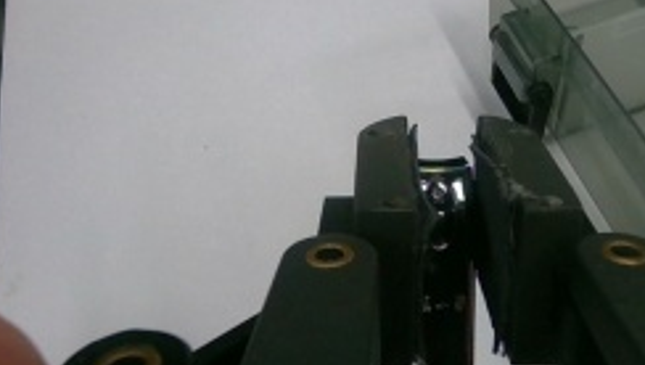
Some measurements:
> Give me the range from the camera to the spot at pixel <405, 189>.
84 millimetres
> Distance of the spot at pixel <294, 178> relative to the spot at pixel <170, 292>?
47 millimetres
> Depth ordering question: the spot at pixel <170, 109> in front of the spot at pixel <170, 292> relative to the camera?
no
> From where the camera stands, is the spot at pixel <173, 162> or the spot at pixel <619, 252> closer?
the spot at pixel <619, 252>
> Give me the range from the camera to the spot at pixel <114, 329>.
162 millimetres
